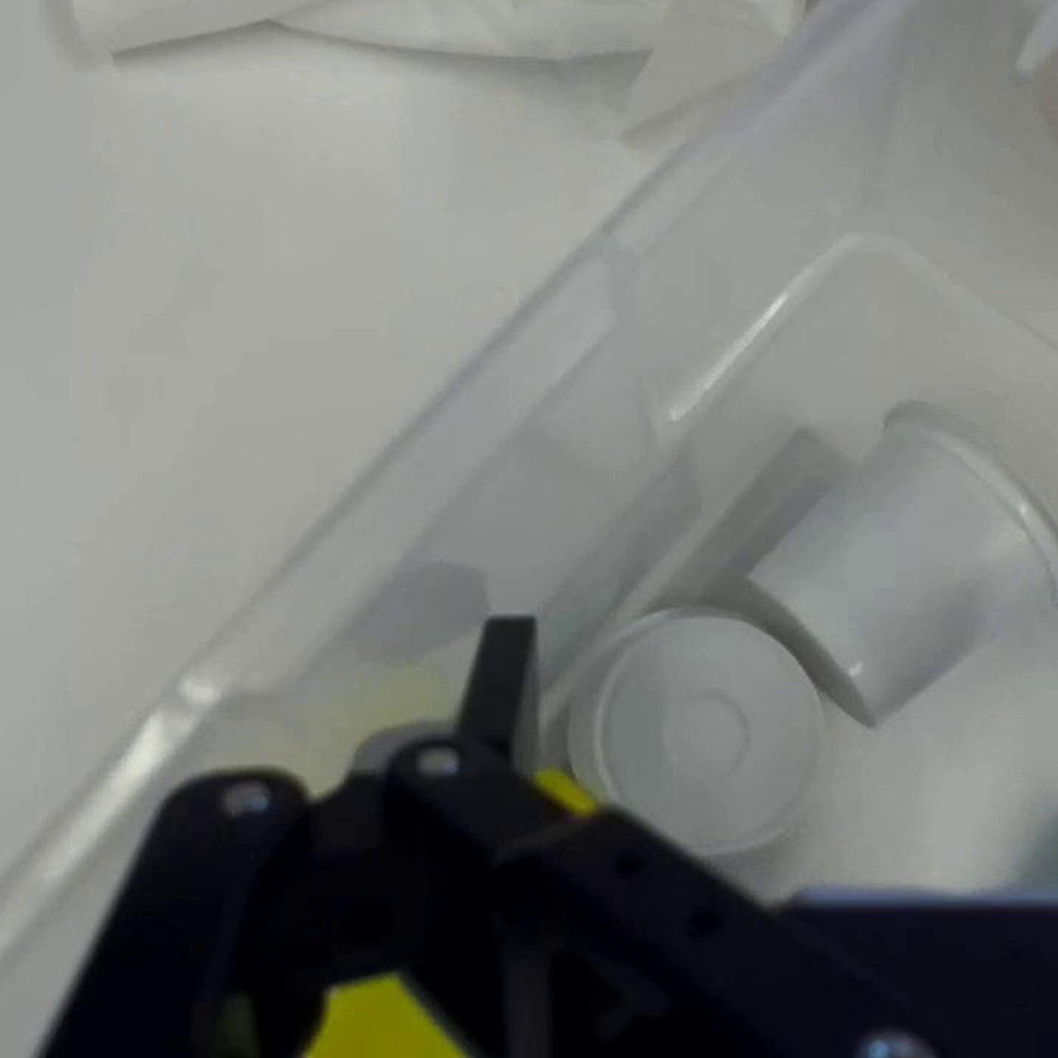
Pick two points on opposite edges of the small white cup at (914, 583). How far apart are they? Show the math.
Physical size: about 3.9 cm
Endpoints: (823, 494), (976, 644)
Apparent size = sqrt((976 - 823)^2 + (644 - 494)^2) = 214 px
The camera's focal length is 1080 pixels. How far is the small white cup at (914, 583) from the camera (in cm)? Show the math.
Distance = focal length * physical size / apparent size = 1080 * 3.9 / 214 = 19.7 cm
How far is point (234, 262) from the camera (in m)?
0.245
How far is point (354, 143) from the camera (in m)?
0.253
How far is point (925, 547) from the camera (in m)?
0.191
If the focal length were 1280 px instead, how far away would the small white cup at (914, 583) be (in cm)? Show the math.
Distance = focal length * physical size / apparent size = 1280 * 3.9 / 214 = 23.3 cm
